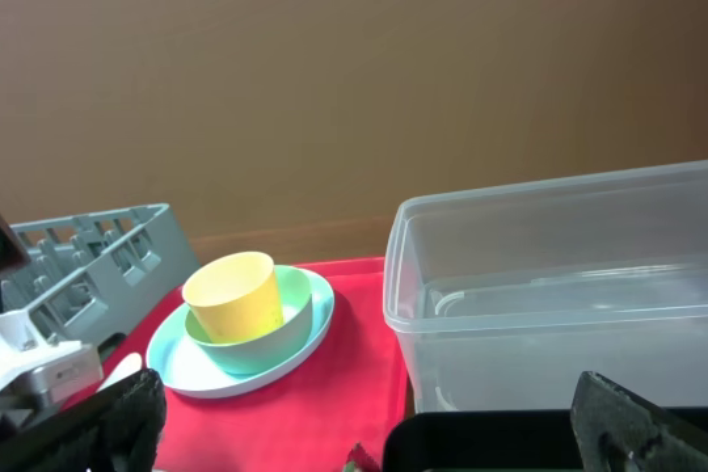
Determine the left-right offset of the yellow cup at 231,290 from the fingertips. Report lengths in cm.
Answer:
left by 11.2
What left-right shift would put the TCP in line with the pale blue plate at 193,375, in cm?
Answer:
left by 15.7
is the pale green bowl at 257,354 on the gripper's right side
True or false?
Answer:
False
How far must you still advance to be level with the pale green bowl at 257,354, in cm? Digits only.
Answer:
20.2
